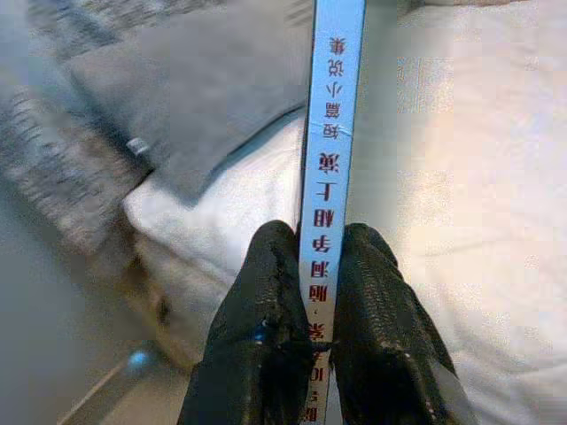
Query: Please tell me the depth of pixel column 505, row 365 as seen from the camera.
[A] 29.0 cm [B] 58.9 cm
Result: A
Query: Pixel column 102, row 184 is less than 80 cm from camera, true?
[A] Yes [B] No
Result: A
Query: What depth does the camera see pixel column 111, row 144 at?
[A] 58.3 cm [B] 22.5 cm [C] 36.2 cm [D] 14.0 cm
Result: A
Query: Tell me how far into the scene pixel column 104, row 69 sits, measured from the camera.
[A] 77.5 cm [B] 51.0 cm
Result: B
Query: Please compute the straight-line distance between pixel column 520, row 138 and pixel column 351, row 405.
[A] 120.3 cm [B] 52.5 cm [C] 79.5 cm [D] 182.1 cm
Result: B
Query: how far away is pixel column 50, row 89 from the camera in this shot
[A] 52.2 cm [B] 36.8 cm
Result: A
